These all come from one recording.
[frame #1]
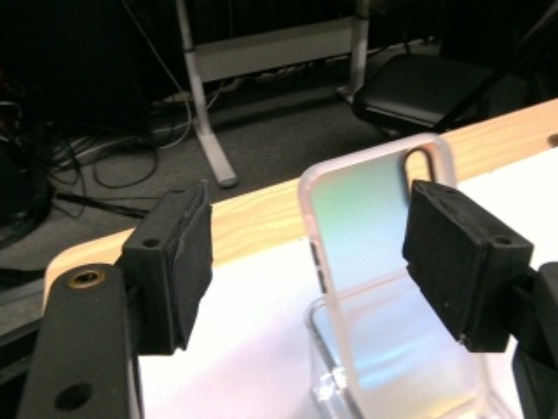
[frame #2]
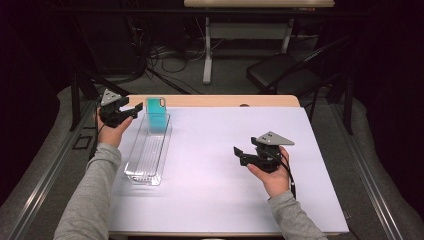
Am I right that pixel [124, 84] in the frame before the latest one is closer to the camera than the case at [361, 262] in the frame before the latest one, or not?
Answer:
no
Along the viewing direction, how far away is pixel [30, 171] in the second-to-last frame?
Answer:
Around 132.0 cm.
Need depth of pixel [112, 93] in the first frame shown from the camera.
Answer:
The depth is 136.5 cm.
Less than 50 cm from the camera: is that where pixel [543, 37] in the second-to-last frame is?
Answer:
no
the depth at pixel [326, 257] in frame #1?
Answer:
Approximately 16.3 cm.
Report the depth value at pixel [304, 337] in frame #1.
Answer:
23.9 cm from the camera.
